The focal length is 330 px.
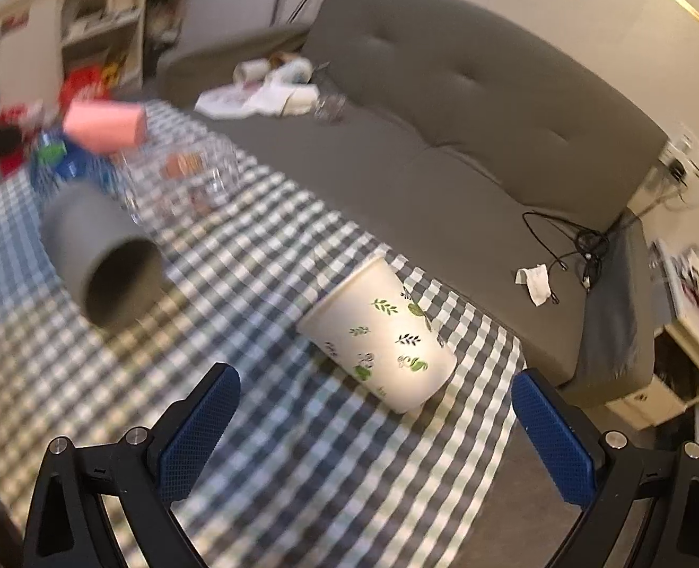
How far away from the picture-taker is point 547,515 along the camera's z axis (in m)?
0.602

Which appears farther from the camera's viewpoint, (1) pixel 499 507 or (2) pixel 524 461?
(2) pixel 524 461

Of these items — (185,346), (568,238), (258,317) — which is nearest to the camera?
(185,346)

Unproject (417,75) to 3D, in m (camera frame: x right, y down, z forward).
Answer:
(0.189, -0.614, 0.806)

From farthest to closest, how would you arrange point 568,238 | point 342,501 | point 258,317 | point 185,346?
1. point 568,238
2. point 258,317
3. point 185,346
4. point 342,501

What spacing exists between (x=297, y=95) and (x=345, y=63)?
10.11 inches

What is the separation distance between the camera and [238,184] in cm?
29.8

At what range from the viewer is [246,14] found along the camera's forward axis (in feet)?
3.573

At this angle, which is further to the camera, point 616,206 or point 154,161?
point 616,206

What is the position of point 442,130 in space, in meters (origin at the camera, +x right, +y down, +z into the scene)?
(0.266, -0.452, 0.858)

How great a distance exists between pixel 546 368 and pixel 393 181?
0.531 m

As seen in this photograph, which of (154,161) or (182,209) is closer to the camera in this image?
(154,161)

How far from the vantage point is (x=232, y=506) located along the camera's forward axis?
14.7cm

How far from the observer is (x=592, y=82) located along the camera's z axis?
55.6 cm

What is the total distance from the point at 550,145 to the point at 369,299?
84.5 centimetres

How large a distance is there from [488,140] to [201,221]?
82.5 centimetres

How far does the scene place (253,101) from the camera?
779mm

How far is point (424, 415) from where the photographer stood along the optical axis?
0.213 m

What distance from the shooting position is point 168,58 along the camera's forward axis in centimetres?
63.7

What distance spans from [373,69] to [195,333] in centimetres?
97.3

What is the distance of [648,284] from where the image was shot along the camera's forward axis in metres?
0.535

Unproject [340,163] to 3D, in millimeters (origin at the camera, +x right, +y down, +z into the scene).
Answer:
(-23, -275, 716)

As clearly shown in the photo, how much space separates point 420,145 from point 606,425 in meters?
1.122
